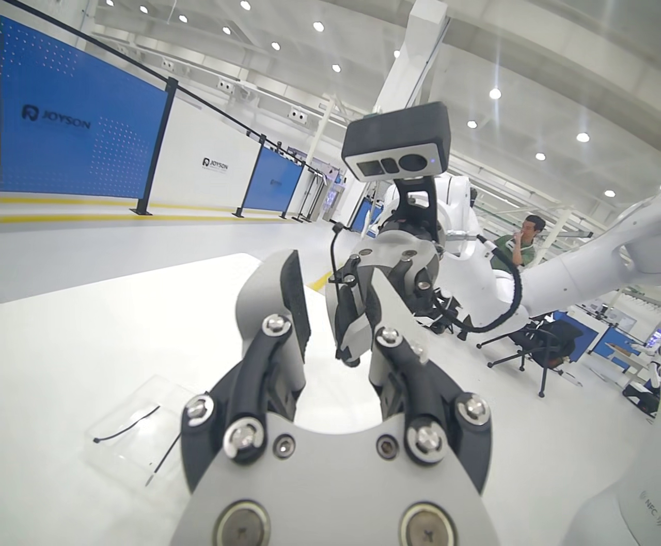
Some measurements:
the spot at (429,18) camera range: 10 ft
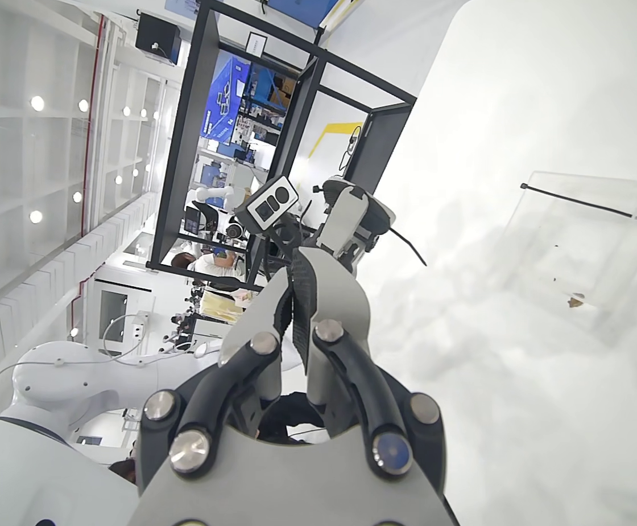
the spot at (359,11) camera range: 9 ft
